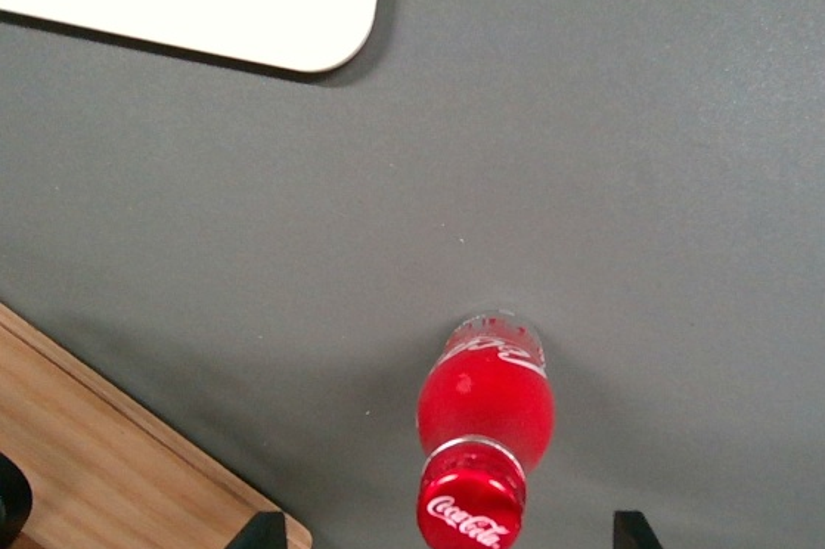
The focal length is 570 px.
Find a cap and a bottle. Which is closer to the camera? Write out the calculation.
Cap: pixel (470, 503), depth ≈ 14.1 cm
Bottle: pixel (487, 400), depth ≈ 18.9 cm
Comparison: 14.1 < 18.9
Answer: cap
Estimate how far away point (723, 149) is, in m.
0.295
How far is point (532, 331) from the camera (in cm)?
30.3
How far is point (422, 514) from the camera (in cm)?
14.3
